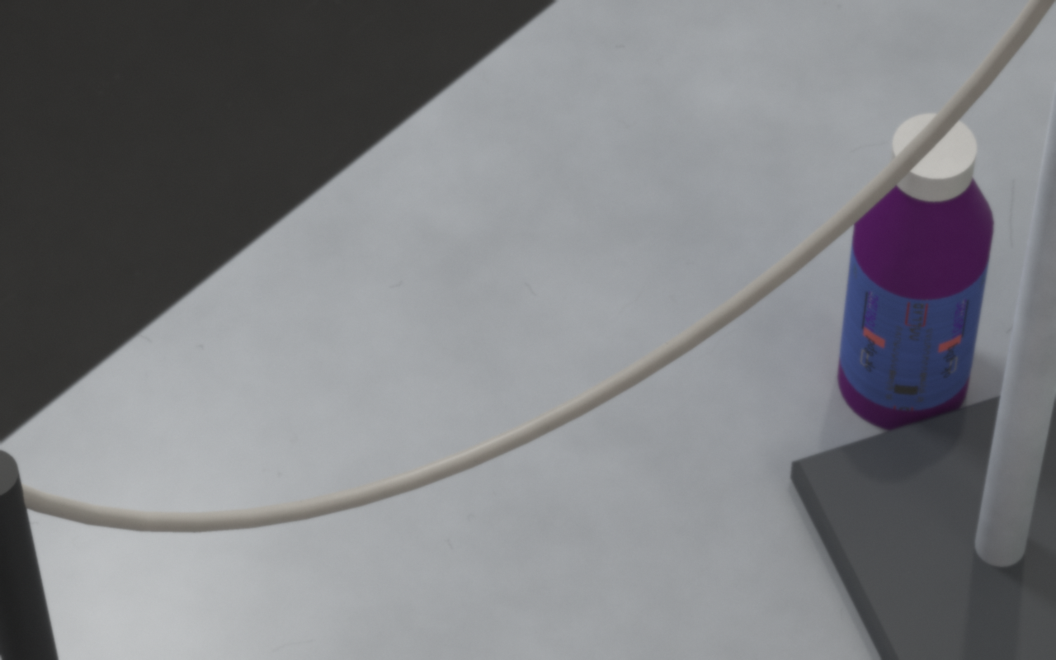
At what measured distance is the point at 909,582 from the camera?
1.334 meters

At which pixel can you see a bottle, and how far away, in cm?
[916, 286], 131.6 cm

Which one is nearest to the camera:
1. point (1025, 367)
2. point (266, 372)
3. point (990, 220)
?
point (1025, 367)

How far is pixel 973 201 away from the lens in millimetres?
1306

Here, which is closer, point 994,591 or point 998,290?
point 994,591

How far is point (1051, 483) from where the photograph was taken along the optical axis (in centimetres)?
135.9

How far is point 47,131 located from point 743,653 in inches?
51.97

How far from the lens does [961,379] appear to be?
1378mm

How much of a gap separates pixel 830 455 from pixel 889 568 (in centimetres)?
5.4

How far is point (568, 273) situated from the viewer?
143.7 centimetres

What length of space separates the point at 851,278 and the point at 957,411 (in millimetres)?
74

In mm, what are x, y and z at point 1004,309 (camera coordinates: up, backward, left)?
(8, -1426, -188)

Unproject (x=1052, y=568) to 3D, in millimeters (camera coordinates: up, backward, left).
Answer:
(-88, -1337, -194)

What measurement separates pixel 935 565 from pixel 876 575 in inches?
0.88

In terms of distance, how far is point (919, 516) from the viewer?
1.351 m

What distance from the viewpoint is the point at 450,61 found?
8.513ft

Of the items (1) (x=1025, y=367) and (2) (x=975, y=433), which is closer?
(1) (x=1025, y=367)

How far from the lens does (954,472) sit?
136.3cm
